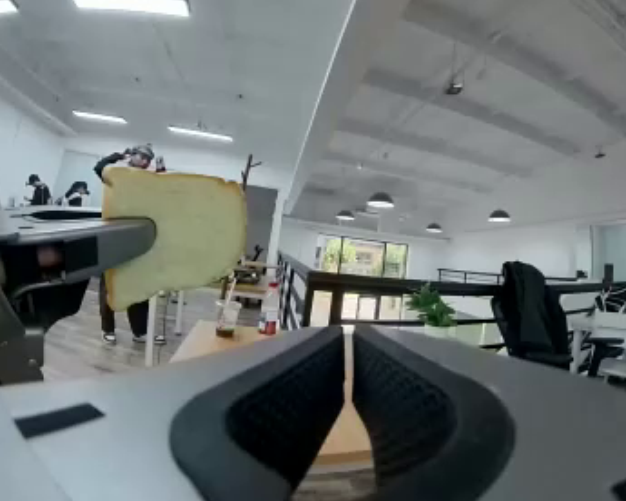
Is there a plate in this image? No.
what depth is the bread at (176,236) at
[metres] 0.21 metres.
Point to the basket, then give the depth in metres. Not in frame.
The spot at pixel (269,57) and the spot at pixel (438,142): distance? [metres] 3.61 metres.
